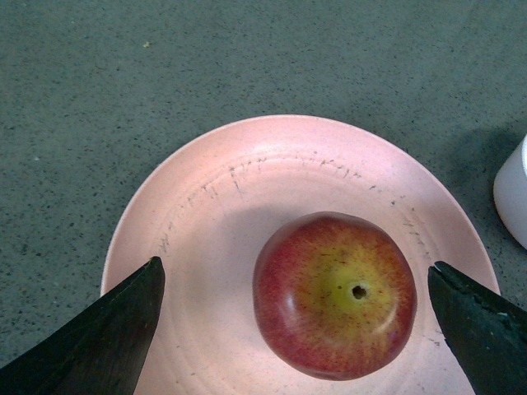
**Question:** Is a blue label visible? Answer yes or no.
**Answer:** No

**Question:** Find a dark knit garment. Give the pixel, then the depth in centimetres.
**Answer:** Not found

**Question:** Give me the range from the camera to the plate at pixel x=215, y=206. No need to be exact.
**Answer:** 22 centimeters

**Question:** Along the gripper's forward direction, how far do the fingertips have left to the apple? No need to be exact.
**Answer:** 2 centimeters

